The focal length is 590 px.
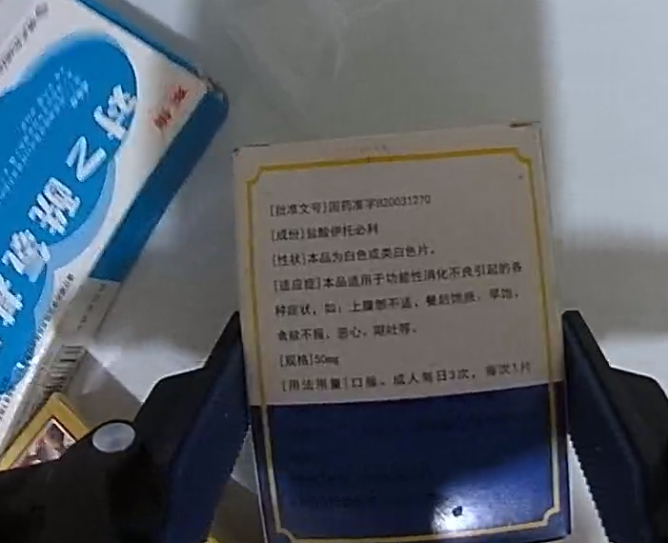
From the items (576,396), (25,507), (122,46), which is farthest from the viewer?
(122,46)

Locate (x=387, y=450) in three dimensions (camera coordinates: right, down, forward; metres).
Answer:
(0.009, 0.033, 0.105)

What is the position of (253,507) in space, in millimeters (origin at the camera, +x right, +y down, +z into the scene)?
(-21, 59, 136)

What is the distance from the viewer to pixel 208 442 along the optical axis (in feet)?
0.300

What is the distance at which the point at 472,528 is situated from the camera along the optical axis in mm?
102

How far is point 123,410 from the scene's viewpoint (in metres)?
0.140

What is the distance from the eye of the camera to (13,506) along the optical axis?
73 mm

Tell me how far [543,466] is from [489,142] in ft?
0.207

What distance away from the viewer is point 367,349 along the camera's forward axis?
0.107m

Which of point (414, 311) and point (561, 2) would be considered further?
point (561, 2)

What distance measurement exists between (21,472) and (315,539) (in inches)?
2.19

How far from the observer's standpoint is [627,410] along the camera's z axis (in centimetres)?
8.2

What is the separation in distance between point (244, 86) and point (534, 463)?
10.8 centimetres

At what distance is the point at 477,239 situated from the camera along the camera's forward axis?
0.346ft

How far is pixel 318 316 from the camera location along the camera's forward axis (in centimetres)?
10.8

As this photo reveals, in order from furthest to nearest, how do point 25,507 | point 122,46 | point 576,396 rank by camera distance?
1. point 122,46
2. point 576,396
3. point 25,507

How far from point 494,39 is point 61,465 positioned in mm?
132

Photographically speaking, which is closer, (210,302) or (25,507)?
(25,507)

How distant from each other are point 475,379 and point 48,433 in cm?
9.4

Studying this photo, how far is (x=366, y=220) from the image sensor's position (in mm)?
108

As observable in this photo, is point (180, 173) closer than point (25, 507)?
No

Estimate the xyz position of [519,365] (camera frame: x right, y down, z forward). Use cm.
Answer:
(3.4, 1.8, 10.3)

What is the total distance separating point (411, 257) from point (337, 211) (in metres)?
0.016
